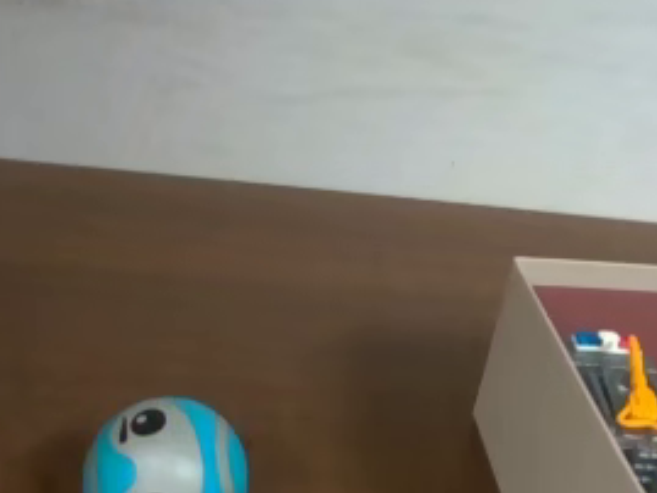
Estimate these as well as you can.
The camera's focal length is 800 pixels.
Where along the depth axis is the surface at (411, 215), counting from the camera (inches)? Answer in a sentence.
Relative to the camera, the surface at (411, 215) sits at a depth of 23.9 inches.
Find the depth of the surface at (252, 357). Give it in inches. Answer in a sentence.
In this image, the depth of the surface at (252, 357) is roughly 16.8 inches.
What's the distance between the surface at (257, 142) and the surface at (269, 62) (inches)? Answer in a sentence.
As the crow flies, the surface at (257, 142) to the surface at (269, 62) is 2.5 inches.
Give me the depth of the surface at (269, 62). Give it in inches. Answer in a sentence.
From the look of it, the surface at (269, 62) is 23.2 inches from the camera.
